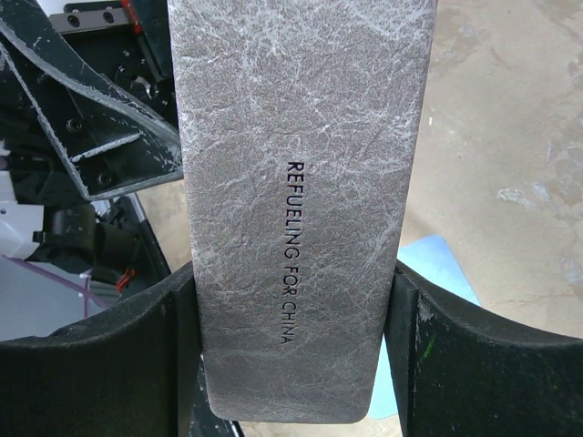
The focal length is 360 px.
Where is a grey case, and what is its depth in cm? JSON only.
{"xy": [301, 91], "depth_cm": 9.1}
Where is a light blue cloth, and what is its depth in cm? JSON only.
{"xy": [430, 257], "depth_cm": 34.8}
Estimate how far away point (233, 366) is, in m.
0.130
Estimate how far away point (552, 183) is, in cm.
31.5
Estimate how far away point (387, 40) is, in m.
0.086
